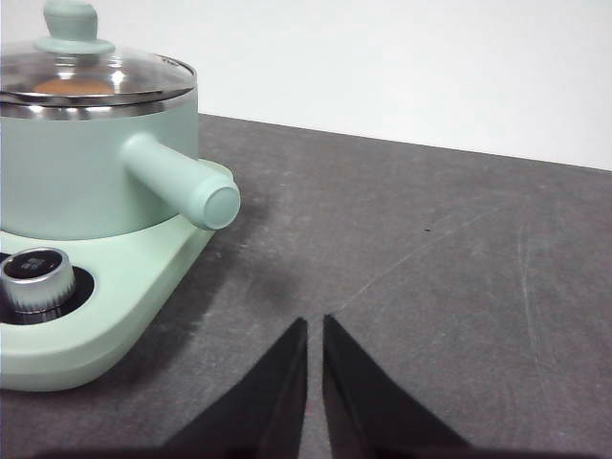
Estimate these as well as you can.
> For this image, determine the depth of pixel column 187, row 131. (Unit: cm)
Seen from the camera, pixel column 187, row 131 lies at a depth of 31 centimeters.
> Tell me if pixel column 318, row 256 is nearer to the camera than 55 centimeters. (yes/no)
Yes.
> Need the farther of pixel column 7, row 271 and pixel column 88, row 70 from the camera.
In this photo, of pixel column 7, row 271 and pixel column 88, row 70, the more distant one is pixel column 88, row 70.
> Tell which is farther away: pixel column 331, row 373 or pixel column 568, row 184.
In terms of distance to the camera, between pixel column 331, row 373 and pixel column 568, row 184 the larger belongs to pixel column 568, row 184.
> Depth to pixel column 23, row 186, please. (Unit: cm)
The distance between the lens and pixel column 23, row 186 is 26 centimeters.
